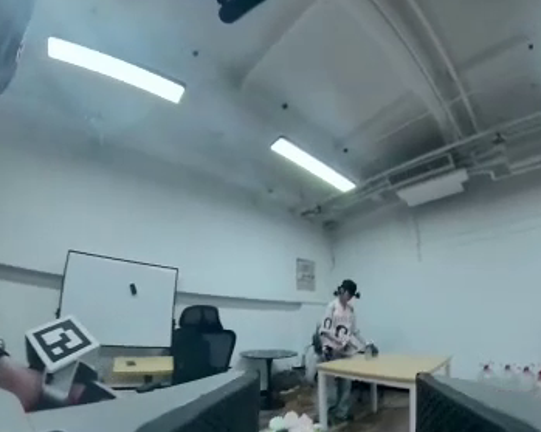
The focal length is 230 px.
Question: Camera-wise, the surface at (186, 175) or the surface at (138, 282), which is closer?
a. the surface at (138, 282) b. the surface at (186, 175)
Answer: a

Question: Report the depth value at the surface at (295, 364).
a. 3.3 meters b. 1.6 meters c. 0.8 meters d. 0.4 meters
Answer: a

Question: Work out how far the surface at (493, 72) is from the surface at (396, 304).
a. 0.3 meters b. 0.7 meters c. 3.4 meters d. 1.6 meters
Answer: c

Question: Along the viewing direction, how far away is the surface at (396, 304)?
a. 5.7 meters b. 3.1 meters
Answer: b

